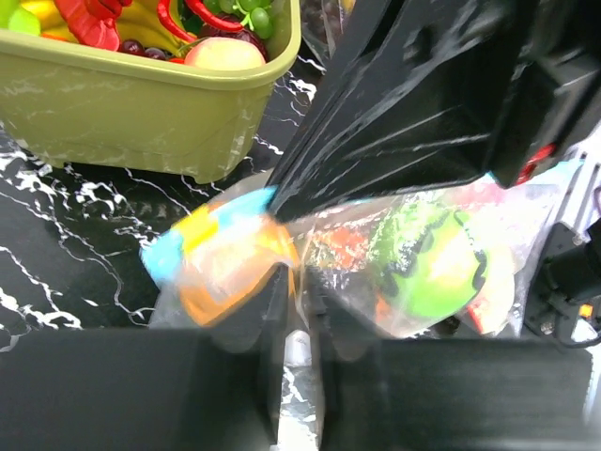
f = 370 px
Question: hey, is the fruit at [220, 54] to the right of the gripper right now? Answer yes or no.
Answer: No

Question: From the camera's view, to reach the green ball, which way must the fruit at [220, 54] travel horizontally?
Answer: right

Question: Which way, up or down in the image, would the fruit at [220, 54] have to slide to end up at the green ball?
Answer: down

